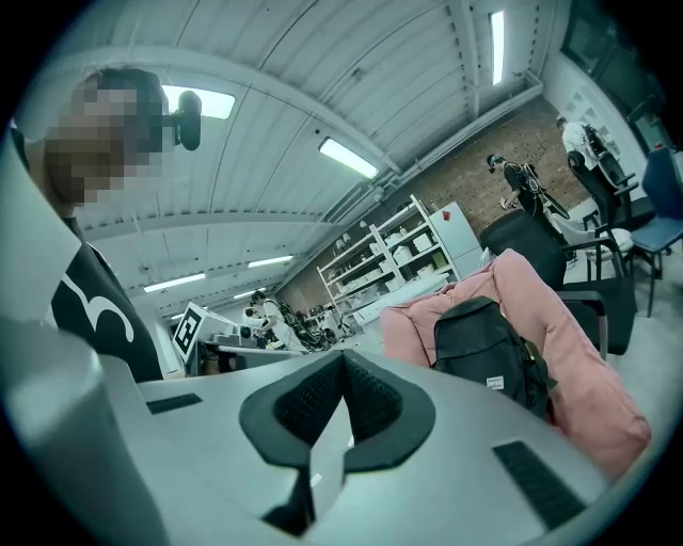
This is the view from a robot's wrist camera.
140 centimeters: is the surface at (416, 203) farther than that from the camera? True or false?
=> True.
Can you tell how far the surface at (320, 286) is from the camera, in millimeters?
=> 5352 millimeters or so.
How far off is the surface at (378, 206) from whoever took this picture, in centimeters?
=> Roughly 383.2 centimeters from the viewpoint.
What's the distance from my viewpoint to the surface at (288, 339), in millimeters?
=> Estimated at 2311 millimeters.
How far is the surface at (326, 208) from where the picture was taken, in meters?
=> 3.688 meters.
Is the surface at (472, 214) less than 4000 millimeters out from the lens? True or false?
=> True.
